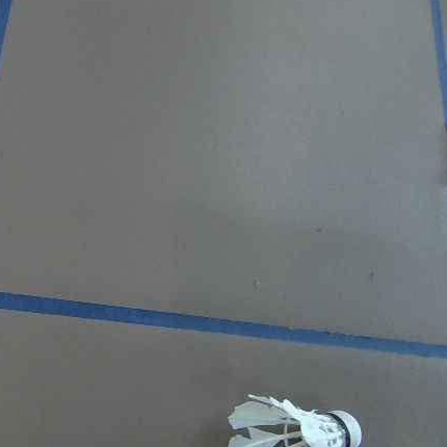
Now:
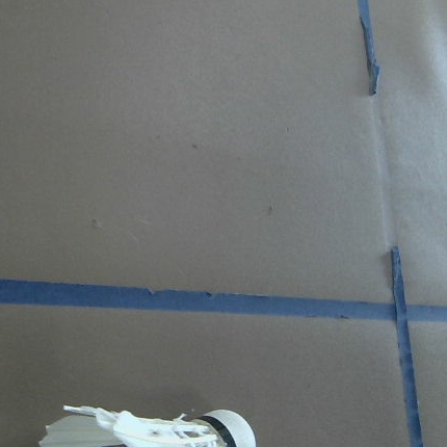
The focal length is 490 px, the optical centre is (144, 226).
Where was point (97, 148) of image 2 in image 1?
[255, 232]
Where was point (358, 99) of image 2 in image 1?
[441, 188]
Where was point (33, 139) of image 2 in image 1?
[218, 228]
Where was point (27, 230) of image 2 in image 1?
[215, 286]
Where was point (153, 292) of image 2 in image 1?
[291, 330]
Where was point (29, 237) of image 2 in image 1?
[217, 291]
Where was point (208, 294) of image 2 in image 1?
[328, 333]
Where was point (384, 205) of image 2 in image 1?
out of view
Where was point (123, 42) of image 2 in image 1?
[271, 159]
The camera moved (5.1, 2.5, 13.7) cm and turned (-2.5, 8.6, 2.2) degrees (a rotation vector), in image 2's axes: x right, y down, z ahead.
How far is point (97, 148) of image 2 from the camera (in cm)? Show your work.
In image 1: (255, 232)
Lens distortion: small
Without the rotation = (255, 232) rotated by (2.5, -8.6, -2.2) degrees = (179, 208)
Disparity in x = 179 - 97 = 82 px
Pixels from centre = 179 - 144 = 35 px
Depth = (focal length · move right - pixels from centre · move ahead) / disparity = (490 · 5.1 - 35 · 13.7) / 82 = (2499 - 479.5) / 82 = 2019.5 / 82 = 24.6 cm
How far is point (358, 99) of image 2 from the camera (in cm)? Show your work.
In image 1: (441, 188)
Lens distortion: small
Without the rotation = (441, 188) rotated by (2.5, -8.6, -2.2) degrees = (347, 161)
Disparity in y = 161 - 99 = 62 px
Pixels from centre = 161 - 226 = -65 px
Depth = (focal length · move down - pixels from centre · move ahead) / disparity = (490 · 2.5 - (-65) · 13.7) / 62 = (1225 - (-890.5)) / 62 = 2115.5 / 62 = 34.1 cm
